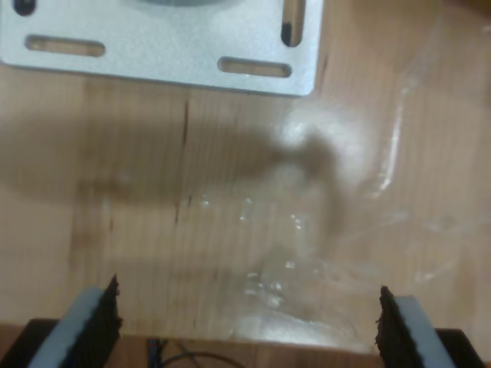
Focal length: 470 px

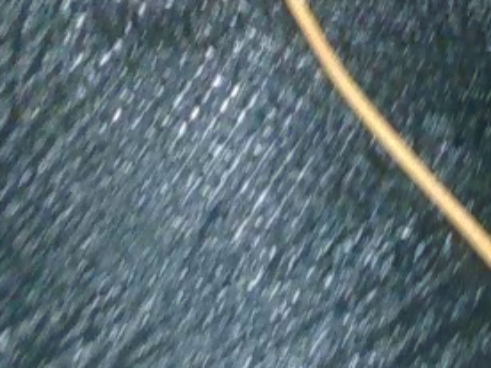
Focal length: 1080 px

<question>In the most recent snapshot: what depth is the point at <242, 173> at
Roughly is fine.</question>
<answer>474 mm</answer>
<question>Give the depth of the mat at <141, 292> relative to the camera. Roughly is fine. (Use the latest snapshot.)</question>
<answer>457 mm</answer>
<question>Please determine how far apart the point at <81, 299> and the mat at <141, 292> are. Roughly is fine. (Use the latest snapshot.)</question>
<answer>24 mm</answer>
